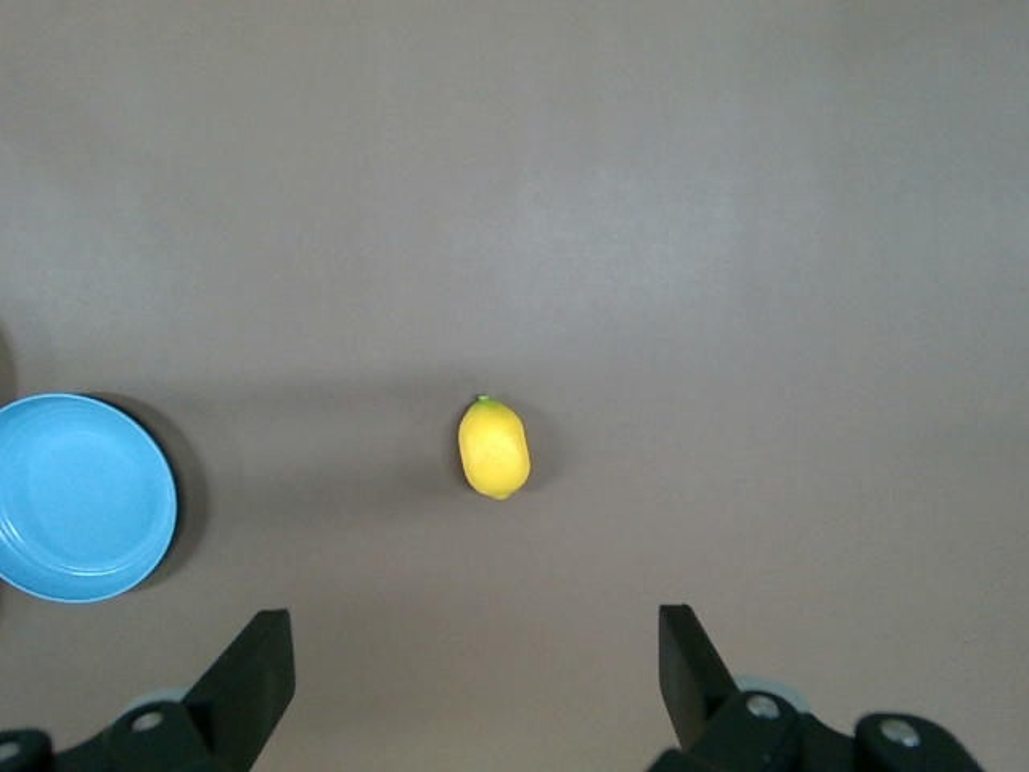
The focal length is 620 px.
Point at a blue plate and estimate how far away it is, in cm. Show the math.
Position in the image: (87, 483)
Edge pixels: (88, 398), (88, 600)
Size in pixels = 600 − 398 = 202 px
True size ≈ 19.3 cm
Distance from the camera = focal length × true size ÷ size in pixels = 620 × 19.3 ÷ 202 = 59.2 cm
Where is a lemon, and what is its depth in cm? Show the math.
Position in the image: (491, 433)
Edge pixels: (483, 395), (503, 498)
Size in pixels = √((503 − 483)² + (498 − 395)²) = 105 px
True size ≈ 9.2 cm
Distance from the camera = focal length × true size ÷ size in pixels = 620 × 9.2 ÷ 105 = 54.3 cm
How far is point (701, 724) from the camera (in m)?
0.114
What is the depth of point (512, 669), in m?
0.617
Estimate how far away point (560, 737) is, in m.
0.627
